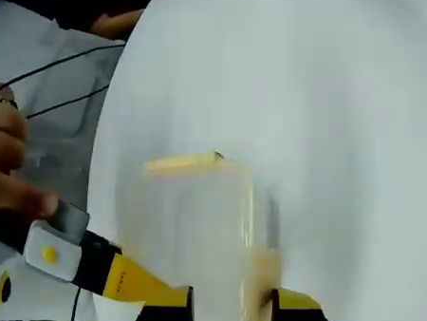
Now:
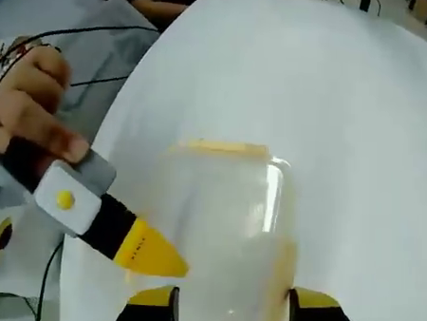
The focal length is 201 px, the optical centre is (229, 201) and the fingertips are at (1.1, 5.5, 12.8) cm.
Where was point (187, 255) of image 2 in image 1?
[174, 277]
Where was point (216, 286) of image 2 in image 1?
[208, 297]
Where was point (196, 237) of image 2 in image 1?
[183, 254]
